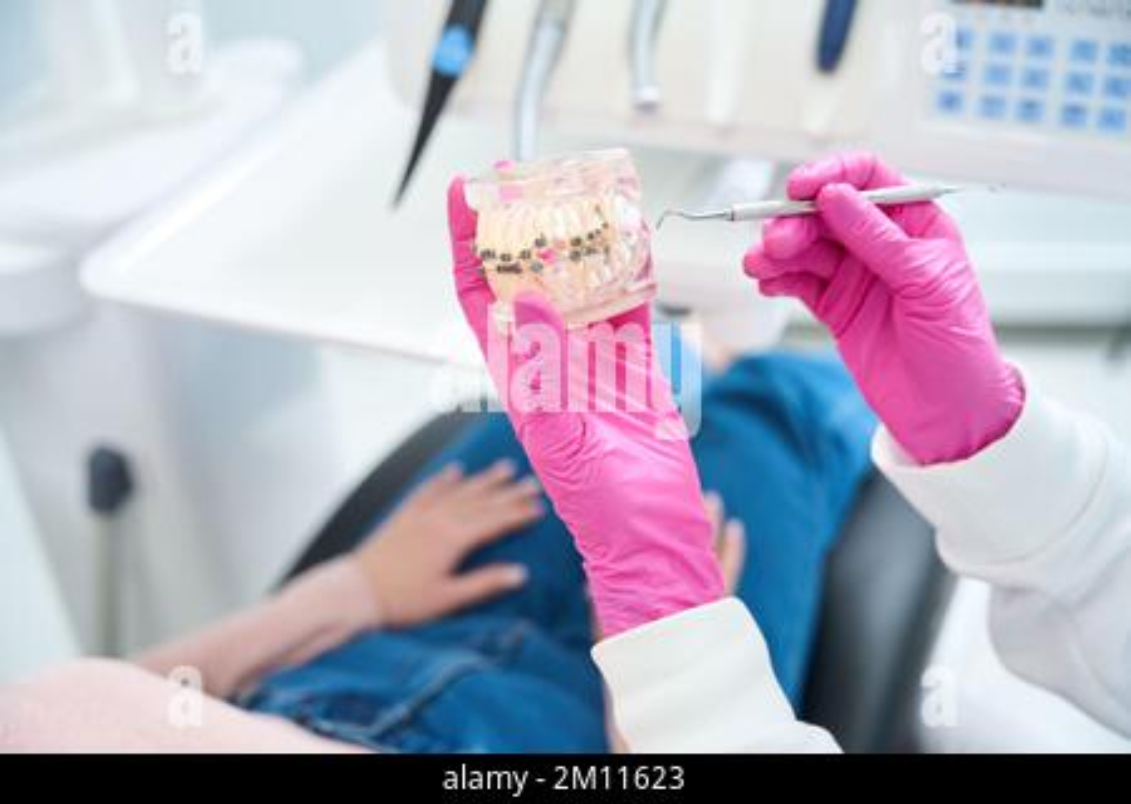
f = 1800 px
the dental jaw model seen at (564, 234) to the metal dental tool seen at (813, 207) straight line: 4.2 inches
